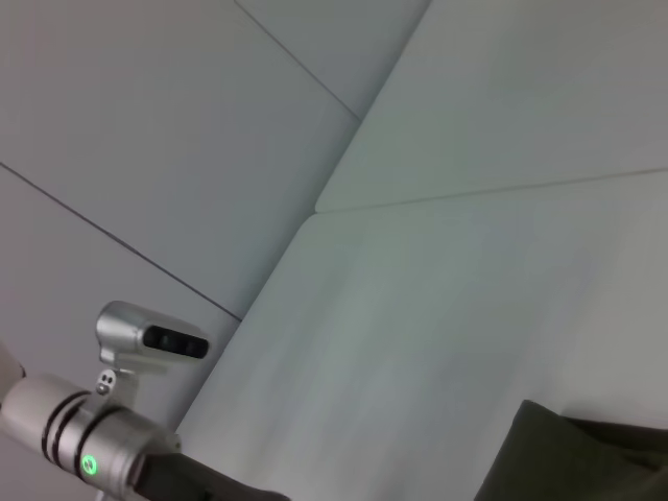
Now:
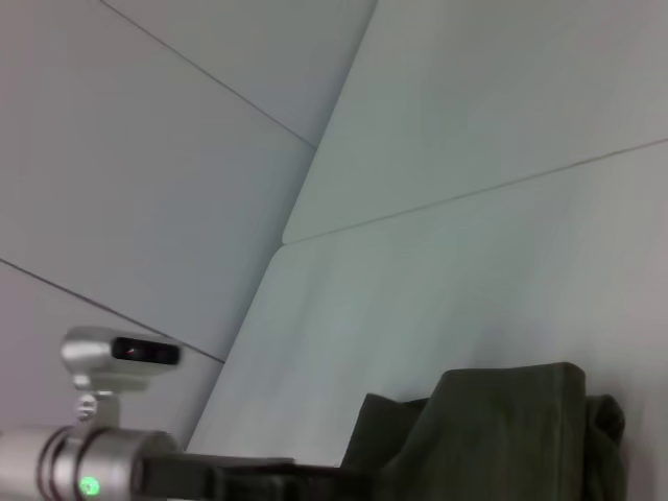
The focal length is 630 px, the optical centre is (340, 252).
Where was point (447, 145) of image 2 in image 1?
[502, 136]
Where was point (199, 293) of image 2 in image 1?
[225, 248]
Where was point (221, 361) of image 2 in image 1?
[238, 319]
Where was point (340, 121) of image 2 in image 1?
[390, 96]
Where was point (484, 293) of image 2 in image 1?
[523, 292]
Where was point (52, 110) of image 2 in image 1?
[106, 42]
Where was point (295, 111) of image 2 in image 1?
[346, 79]
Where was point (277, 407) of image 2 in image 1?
[289, 372]
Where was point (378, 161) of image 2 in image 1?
[425, 142]
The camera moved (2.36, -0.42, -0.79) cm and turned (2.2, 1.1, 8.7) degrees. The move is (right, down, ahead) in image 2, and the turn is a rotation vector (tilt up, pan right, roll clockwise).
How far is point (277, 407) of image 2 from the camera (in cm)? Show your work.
Match in image 1: (289, 372)
Lens distortion: small
Corrected for the turn = (289, 372) rotated by (-2.2, -1.1, -8.7) degrees = (297, 405)
Shift in x = 297 - 277 = 20 px
Pixels from centre = 297 - 340 = -43 px
Depth = (focal length * move right - pixels from centre * move ahead) / shift = (630 * 2.36 - (-43) * (-0.79)) / 20 = (1486.8 - 33.97) / 20 = 1452.83 / 20 = 72.6 cm
